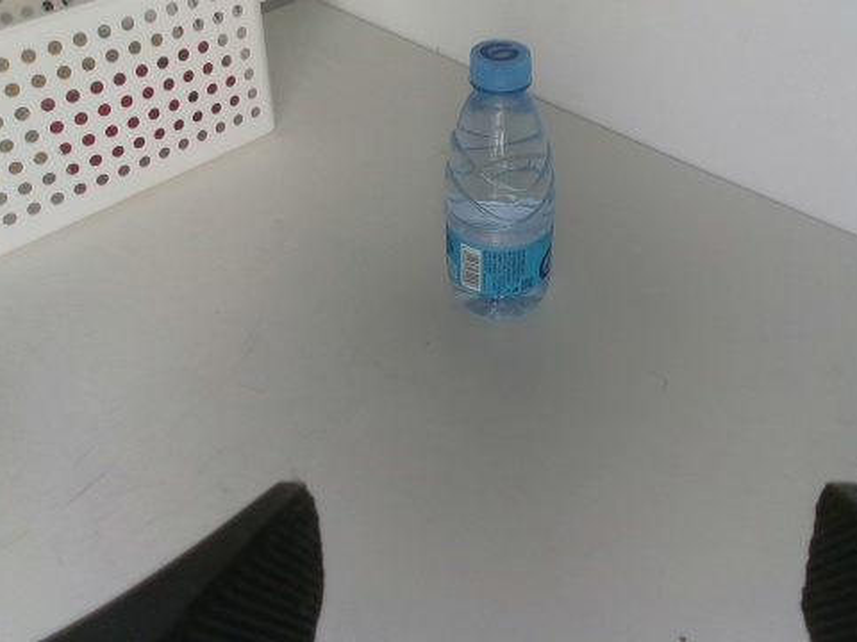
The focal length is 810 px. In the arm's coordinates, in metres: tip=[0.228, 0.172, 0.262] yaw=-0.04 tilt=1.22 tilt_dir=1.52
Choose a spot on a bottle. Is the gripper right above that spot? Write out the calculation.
Bottle: pixel (500, 172)
Spot straight below the gripper: below the image
Offset right in the image ≈ -0.017 m
Offset up in the image ≈ 0.325 m
Image right, in the arm's axes = (cos(yaw), sin(yaw)) = (cos(-0.04), sin(-0.04)) = (0.999, -0.040)
Image up, in the arm's axes = (-sin(yaw), cos(yaw)) = (0.040, 0.999)
Move = offset right × image right + offset up × image up = -0.017 × (0.999, -0.040) + 0.325 × (0.040, 0.999) = (-0.004, 0.325) m
New position = tip + move = (0.228, 0.172) + (-0.004, 0.325) = (0.224, 0.497) m
Distance to move = √((-0.004)² + 0.325²) = 0.325 m
Lined up (within 0.02 m)? 0.325 ≥ 0.02, so no
